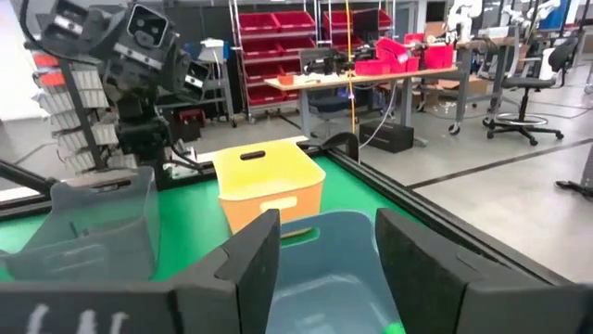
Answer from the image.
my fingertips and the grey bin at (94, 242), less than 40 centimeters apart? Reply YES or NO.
YES
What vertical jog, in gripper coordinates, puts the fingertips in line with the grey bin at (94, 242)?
down 11.6 centimeters
